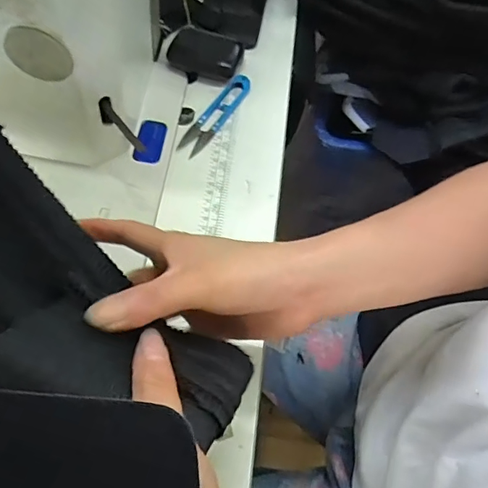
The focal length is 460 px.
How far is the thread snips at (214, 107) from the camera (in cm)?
49.9
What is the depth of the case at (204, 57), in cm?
52.5
